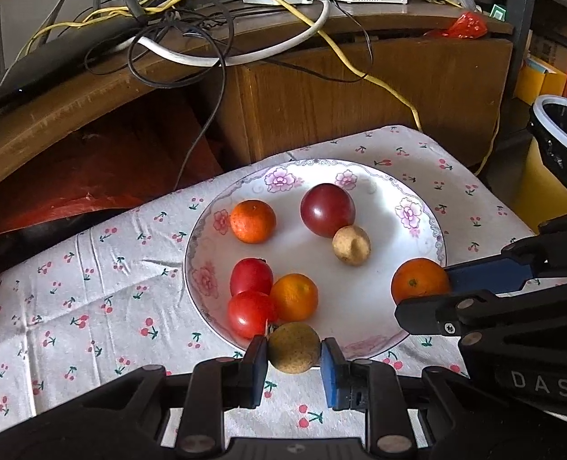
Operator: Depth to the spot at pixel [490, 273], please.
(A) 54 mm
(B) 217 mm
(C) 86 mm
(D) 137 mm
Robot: D
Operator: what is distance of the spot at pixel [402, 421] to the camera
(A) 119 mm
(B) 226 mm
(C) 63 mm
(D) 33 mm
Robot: C
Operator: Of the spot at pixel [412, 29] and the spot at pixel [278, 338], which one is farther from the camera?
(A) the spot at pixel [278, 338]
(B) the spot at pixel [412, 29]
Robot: B
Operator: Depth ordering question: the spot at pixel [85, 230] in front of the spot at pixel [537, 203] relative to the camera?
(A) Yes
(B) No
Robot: A
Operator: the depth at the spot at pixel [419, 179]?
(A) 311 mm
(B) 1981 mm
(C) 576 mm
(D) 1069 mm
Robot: A
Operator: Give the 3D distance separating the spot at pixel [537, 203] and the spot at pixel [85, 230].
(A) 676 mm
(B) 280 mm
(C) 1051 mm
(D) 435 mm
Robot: A
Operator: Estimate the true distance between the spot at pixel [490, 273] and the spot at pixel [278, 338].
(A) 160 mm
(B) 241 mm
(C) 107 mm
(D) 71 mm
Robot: C
